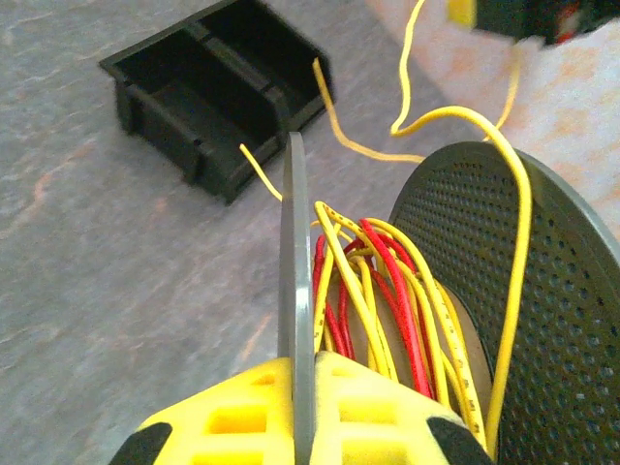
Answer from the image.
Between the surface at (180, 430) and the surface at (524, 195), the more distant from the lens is the surface at (524, 195).
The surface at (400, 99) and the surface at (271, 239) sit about 37.3 cm from each other.
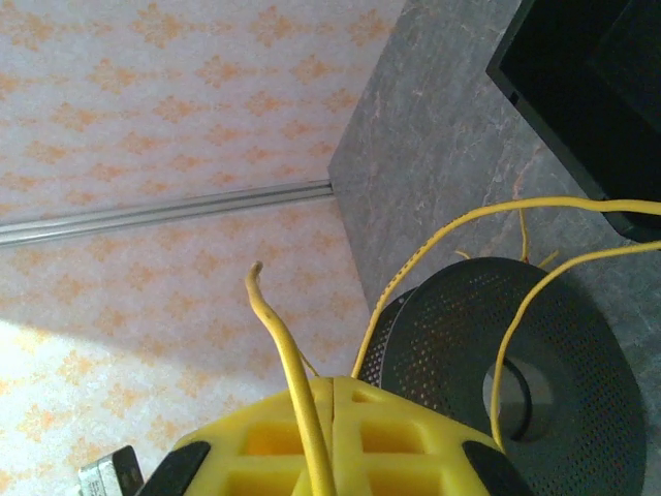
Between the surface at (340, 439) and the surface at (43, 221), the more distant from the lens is the surface at (43, 221).
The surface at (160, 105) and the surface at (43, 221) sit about 37.6 cm from each other.
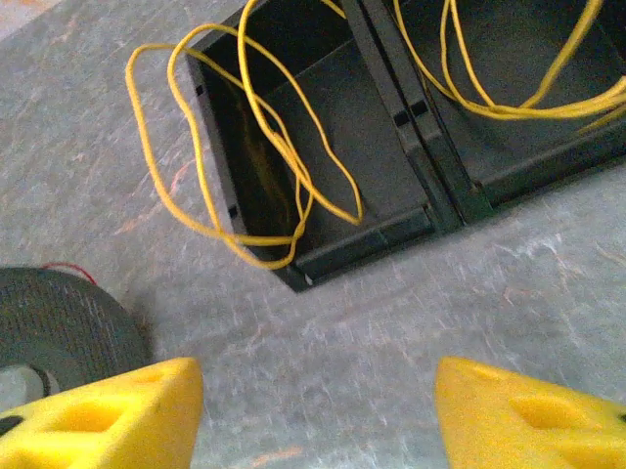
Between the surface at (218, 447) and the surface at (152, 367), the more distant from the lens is the surface at (218, 447).
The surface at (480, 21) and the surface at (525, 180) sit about 12.1 cm from each other.
